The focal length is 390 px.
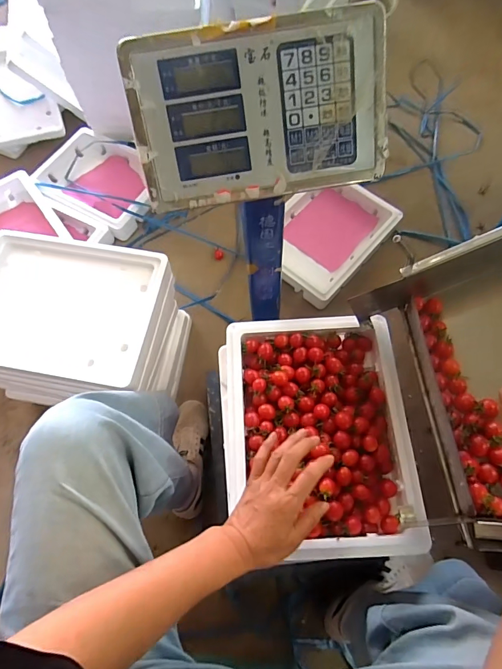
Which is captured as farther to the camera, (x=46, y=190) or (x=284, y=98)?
(x=46, y=190)

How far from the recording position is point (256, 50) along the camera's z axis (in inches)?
13.83

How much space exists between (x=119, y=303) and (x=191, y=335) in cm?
27.9

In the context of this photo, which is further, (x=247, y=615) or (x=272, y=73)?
(x=247, y=615)

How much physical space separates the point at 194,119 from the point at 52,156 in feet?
3.290

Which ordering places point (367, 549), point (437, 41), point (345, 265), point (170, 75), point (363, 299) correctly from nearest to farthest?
point (170, 75) < point (367, 549) < point (363, 299) < point (345, 265) < point (437, 41)

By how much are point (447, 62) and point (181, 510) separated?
154.7cm

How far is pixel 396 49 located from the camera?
1.302m

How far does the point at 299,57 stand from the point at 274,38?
2.7cm

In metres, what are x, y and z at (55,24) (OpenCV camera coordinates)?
(-0.442, -0.700, 0.889)

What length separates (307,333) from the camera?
643 mm

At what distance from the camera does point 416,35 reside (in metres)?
1.318

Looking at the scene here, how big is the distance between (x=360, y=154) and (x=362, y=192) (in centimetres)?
73.3

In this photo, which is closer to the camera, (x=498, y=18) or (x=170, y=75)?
(x=170, y=75)

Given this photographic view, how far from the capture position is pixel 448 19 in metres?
1.333

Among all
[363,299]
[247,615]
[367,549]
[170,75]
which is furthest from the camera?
[247,615]

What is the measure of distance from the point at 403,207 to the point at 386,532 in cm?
90.1

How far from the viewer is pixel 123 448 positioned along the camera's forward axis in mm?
489

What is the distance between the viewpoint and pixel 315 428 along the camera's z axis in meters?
0.586

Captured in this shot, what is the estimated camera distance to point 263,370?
646 mm

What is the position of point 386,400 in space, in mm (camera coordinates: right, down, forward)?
(207, 101, 601)

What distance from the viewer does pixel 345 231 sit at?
1.058 metres

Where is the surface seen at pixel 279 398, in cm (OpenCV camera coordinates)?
(4.3, 9.8, 60.6)
